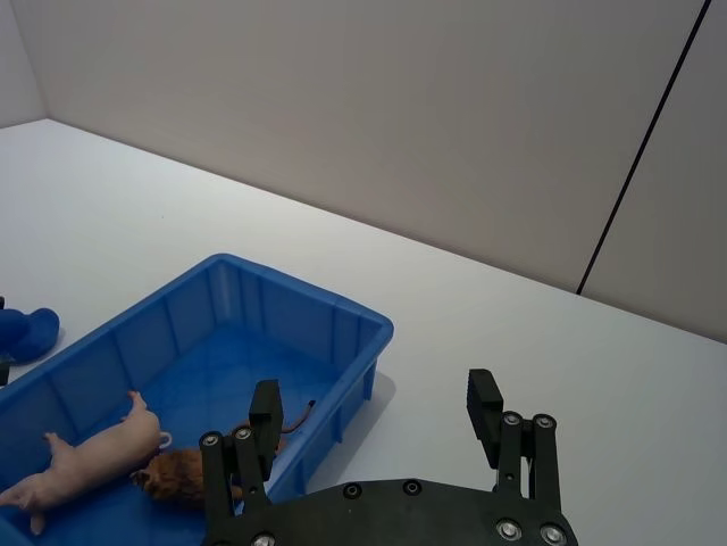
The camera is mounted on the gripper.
The distance of the surface at (308, 278) from the box seen at (283, 297) is about 0.121 m.
The distance from the camera to the box seen at (283, 297) is 0.377 m.
The picture puts the brown doll seen at (180, 473) at a depth of 0.269 m.
